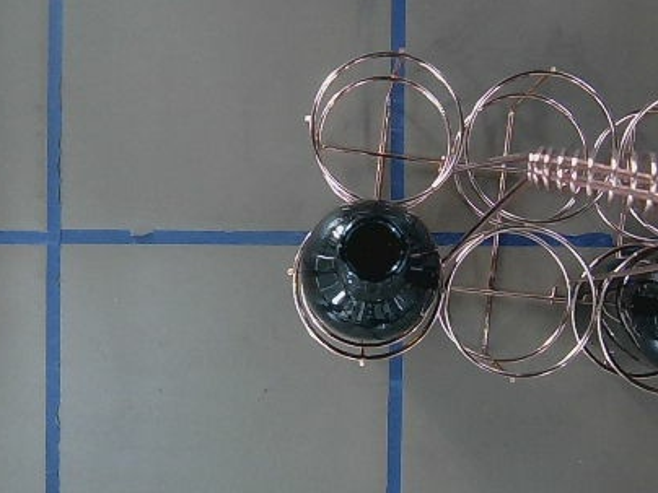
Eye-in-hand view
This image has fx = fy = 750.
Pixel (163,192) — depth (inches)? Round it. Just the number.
21
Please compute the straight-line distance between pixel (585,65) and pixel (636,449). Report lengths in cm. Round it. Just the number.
28
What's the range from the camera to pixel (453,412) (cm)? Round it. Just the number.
53
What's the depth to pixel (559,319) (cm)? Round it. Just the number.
52
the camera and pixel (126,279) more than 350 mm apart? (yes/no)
yes
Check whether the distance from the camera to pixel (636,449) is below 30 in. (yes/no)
yes
